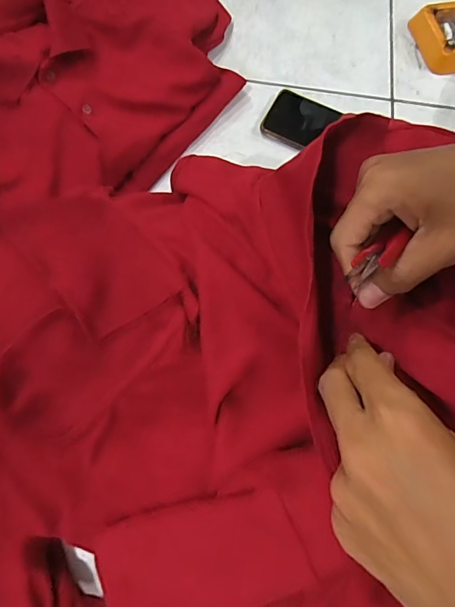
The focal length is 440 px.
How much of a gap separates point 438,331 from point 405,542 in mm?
109

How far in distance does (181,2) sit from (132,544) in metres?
0.576

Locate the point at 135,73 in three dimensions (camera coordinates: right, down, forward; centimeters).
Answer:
(-11.3, -27.9, 48.3)

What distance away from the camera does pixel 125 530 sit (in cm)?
32.6

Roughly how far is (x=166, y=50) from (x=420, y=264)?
0.414 metres

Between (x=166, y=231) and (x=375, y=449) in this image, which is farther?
(x=166, y=231)

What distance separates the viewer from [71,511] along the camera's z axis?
0.351 meters

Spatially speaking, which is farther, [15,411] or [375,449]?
[15,411]

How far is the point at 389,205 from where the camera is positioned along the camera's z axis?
24.4 centimetres

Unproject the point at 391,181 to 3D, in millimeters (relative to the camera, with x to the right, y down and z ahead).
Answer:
(93, -70, 237)

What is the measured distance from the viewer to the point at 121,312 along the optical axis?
291 mm

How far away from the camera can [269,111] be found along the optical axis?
21.70 inches

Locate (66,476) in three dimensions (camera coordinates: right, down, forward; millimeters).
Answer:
(-106, 105, 333)

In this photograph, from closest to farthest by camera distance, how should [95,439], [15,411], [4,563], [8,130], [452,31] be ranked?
[15,411], [95,439], [4,563], [8,130], [452,31]

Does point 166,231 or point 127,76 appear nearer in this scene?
point 166,231

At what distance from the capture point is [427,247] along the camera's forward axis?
0.248 m

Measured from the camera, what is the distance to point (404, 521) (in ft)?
0.697

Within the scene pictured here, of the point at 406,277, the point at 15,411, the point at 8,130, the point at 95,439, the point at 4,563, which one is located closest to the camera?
the point at 406,277

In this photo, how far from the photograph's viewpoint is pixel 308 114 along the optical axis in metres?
0.554

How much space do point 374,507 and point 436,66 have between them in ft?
1.951

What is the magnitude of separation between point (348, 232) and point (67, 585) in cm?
35.1

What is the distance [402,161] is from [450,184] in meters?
0.029

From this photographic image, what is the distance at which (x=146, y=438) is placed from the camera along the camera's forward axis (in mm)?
320
